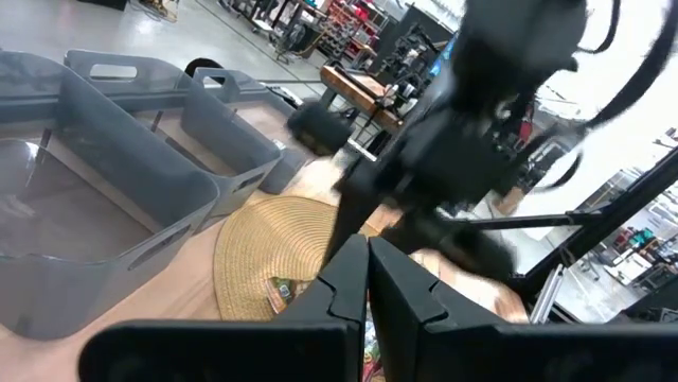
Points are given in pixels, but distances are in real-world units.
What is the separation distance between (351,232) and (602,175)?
4.504 m

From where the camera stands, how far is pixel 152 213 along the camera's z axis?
31.8 cm

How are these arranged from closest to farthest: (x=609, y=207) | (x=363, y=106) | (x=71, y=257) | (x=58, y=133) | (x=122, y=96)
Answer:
(x=71, y=257) → (x=58, y=133) → (x=122, y=96) → (x=609, y=207) → (x=363, y=106)

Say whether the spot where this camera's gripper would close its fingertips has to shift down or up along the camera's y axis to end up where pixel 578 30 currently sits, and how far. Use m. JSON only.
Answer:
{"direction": "up", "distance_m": 0.111}

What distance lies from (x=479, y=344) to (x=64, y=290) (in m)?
0.220

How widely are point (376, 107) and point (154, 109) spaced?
5.139 feet

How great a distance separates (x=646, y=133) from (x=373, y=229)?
14.201 ft

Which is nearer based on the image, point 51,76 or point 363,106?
point 51,76

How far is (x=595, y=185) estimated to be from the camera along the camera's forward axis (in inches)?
148.08

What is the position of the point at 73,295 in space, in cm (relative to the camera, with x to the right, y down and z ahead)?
(-14.9, 5.6, 18.8)

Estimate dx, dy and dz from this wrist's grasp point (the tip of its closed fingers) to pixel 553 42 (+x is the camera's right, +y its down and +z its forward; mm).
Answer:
(108, -103, 80)

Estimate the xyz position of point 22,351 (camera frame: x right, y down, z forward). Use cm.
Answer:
(-18.2, 9.0, 19.4)

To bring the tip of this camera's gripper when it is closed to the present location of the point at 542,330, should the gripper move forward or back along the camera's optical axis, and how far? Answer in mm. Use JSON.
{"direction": "back", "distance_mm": 75}

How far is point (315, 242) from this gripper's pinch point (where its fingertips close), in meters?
0.355

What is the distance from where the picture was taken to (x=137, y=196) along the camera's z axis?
319mm

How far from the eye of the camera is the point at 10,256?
0.537 ft

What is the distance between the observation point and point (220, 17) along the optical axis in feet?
17.133

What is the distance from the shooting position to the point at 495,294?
68.2 centimetres

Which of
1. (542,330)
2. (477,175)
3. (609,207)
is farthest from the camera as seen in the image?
(609,207)

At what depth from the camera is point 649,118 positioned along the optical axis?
345.9 centimetres

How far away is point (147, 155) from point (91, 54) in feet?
0.466

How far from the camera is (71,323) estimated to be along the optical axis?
208mm

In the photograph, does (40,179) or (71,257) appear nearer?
(71,257)

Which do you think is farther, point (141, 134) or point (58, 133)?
point (58, 133)

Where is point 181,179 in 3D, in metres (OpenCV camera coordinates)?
(-0.137, -0.012, 0.293)

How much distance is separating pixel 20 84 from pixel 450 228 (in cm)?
38.5

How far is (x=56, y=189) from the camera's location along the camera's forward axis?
0.951 ft
